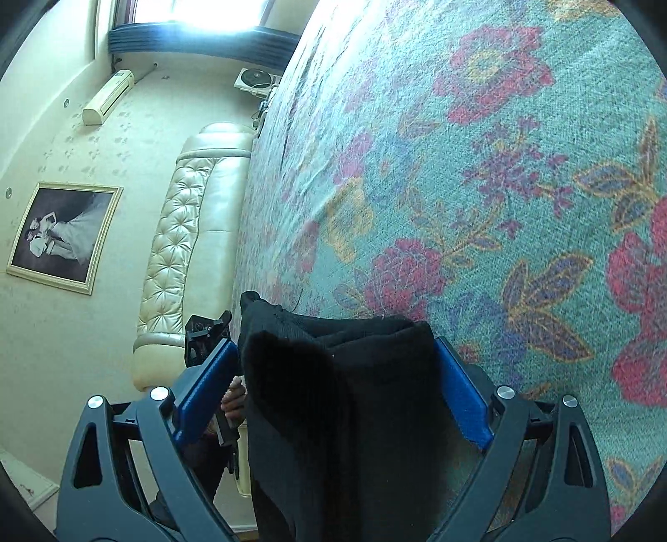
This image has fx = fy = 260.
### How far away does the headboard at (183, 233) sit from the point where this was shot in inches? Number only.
54.5

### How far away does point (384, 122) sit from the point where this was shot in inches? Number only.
6.8

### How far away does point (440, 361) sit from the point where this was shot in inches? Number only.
3.8

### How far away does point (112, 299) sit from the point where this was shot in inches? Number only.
51.0

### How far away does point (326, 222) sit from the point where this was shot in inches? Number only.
10.0

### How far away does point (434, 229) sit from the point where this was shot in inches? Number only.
4.8

